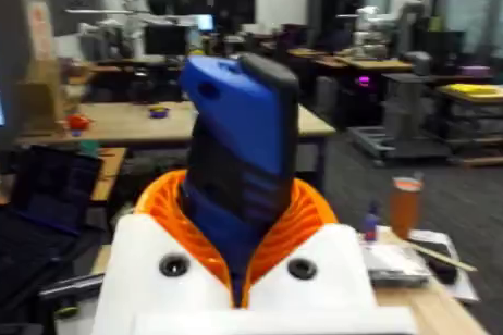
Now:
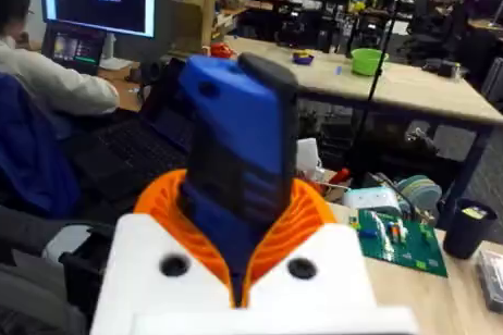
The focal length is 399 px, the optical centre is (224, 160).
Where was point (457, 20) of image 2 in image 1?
[280, 51]
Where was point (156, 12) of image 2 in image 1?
[1, 99]
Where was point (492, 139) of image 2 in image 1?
[330, 146]
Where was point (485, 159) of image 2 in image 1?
[330, 163]
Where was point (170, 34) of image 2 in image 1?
[20, 117]
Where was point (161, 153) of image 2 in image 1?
[41, 240]
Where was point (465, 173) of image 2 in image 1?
[319, 178]
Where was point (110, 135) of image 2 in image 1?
out of view
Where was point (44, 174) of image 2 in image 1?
out of view
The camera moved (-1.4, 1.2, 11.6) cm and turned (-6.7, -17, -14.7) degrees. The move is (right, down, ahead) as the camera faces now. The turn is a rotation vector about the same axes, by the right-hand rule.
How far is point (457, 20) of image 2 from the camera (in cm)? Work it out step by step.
Match in image 1: (280, 51)
Lens distortion: small
Corrected for the turn = (280, 51) rotated by (6.7, 17, 14.7) degrees = (452, 22)
Parallax in x = 452 - 457 = -5 px, too small to triangulate
Estimated depth ≈ 617.4 cm
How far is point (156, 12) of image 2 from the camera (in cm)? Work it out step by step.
Match in image 1: (1, 99)
Lens distortion: small
Corrected for the turn = (1, 99) rotated by (6.7, 17, 14.7) degrees = (158, 23)
Parallax in y = 23 - 12 = 11 px
Pixels from centre = 23 - 160 = -137 px
Depth = (focal length · move down - pixels from centre · move ahead) / parallax = (399 · 1.2 - (-137) · 11.6) / 11 = (478.8 - (-1589.2)) / 11 = 2068 / 11 = 188.0 cm
